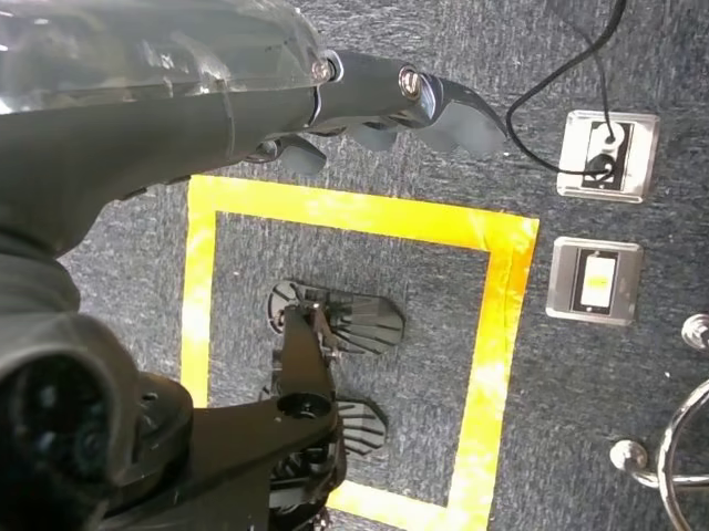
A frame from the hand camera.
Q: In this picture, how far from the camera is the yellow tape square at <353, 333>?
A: 726 mm.
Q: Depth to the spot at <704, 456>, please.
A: 618 mm.
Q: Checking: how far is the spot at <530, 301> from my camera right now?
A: 649 mm.
